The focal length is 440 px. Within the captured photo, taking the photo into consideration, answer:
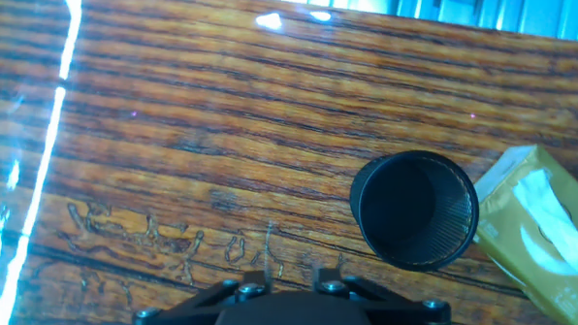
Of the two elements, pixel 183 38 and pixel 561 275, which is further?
pixel 183 38

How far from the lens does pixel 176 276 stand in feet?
1.421

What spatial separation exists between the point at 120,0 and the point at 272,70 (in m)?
0.164

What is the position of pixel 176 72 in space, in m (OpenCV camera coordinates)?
(-0.110, -0.088, 0.431)

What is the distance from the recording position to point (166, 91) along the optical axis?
1.416 ft

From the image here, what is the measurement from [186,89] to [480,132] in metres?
0.289

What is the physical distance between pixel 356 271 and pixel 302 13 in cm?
25.7

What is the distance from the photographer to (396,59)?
42.4 cm

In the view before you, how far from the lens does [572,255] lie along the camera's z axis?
343 millimetres

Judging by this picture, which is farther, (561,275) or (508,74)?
(508,74)

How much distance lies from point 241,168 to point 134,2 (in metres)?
0.193

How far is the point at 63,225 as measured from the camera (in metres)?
0.436

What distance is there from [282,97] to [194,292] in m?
0.209

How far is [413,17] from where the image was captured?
42.3 cm

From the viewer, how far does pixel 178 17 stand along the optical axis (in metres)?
0.431

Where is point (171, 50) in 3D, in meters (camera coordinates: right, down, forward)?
(-0.115, -0.109, 0.431)

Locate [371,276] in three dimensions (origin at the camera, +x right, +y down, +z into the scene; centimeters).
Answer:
(8.1, 11.0, 42.7)

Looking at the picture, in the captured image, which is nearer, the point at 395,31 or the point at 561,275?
the point at 561,275

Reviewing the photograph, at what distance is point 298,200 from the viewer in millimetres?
428

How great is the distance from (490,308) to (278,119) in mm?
275

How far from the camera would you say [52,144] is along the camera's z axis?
0.435m
